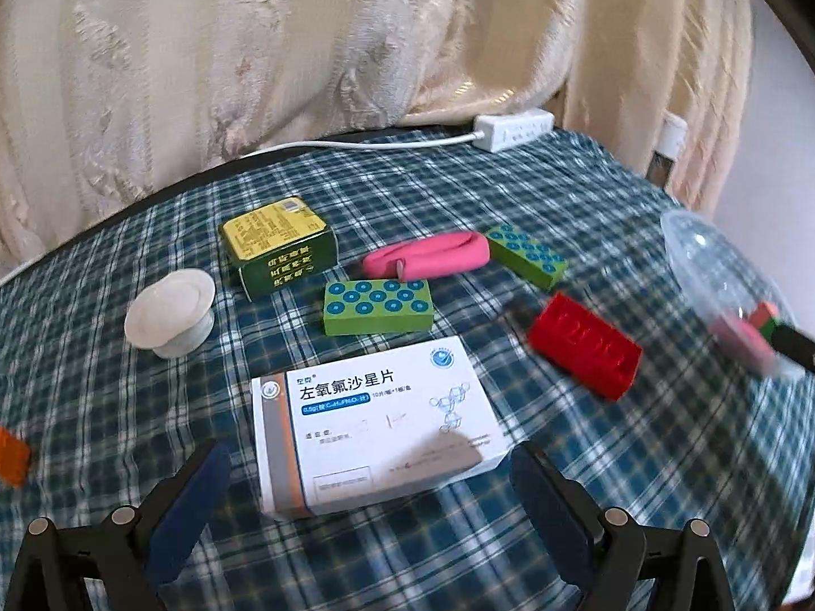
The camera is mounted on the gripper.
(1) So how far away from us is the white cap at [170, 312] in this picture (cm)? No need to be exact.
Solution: Looks like 19 cm.
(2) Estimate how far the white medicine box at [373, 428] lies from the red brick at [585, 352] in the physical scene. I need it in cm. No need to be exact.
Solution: About 12 cm apart.
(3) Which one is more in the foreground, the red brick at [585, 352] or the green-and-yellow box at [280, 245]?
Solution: Looks like the red brick.
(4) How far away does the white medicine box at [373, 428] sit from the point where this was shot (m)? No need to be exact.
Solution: Its depth is about 0.14 m.
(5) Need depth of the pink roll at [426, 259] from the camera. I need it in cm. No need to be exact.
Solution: The pink roll at [426, 259] sits about 19 cm away.
